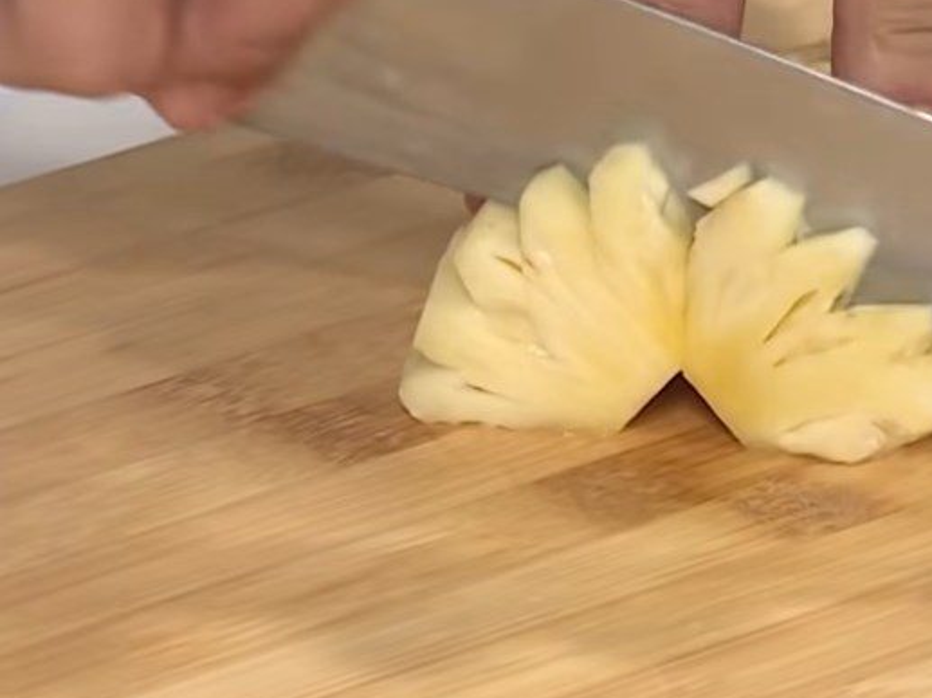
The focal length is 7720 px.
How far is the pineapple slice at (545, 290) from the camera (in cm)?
102.7
